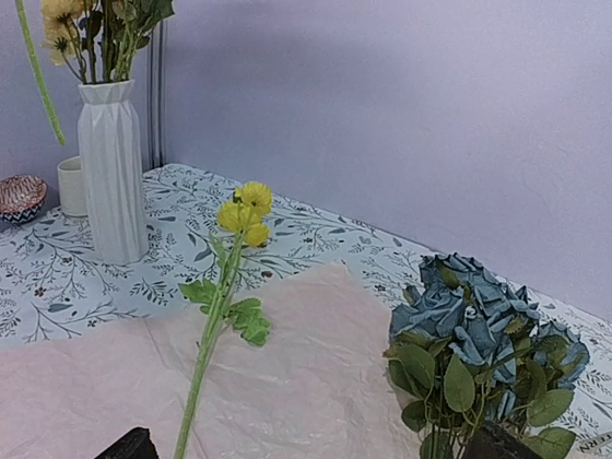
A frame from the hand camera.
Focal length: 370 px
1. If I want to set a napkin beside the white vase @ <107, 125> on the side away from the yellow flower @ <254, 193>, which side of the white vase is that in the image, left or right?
Left
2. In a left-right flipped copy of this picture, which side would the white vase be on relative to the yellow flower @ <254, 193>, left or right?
Right
